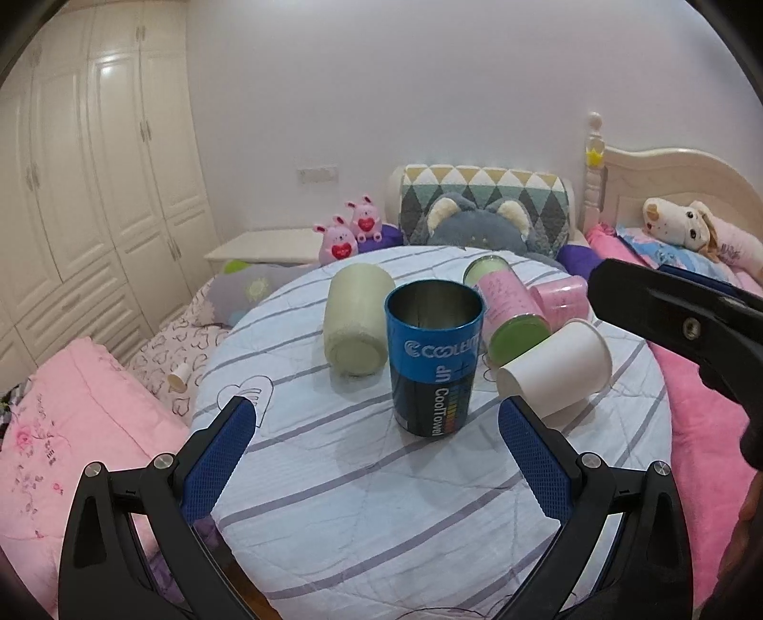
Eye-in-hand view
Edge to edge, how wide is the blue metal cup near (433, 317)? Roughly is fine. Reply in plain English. My estimate is 6 centimetres.
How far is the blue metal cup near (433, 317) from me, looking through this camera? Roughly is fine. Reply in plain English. The camera is 23 centimetres from the blue metal cup near (433, 317).
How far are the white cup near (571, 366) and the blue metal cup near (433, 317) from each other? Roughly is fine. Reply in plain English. Around 12 centimetres, point to point.
